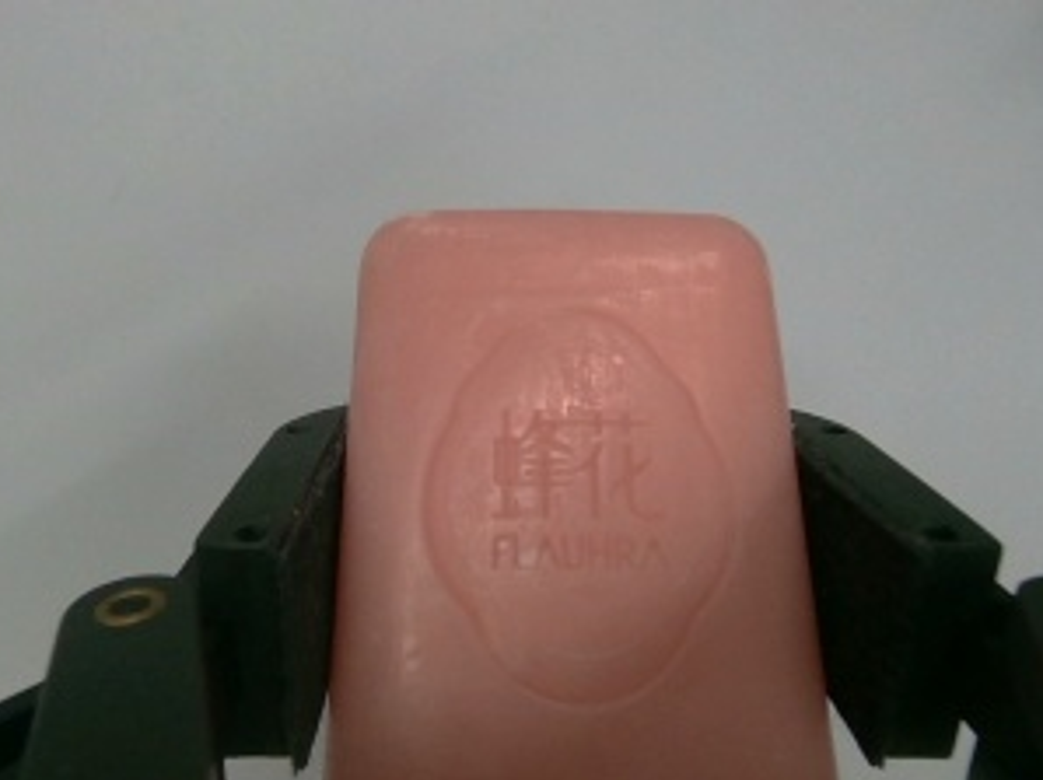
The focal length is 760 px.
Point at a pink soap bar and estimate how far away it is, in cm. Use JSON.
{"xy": [582, 697], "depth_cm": 7.4}
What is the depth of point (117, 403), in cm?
16.3
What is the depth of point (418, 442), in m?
0.082
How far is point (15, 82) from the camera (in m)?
0.197
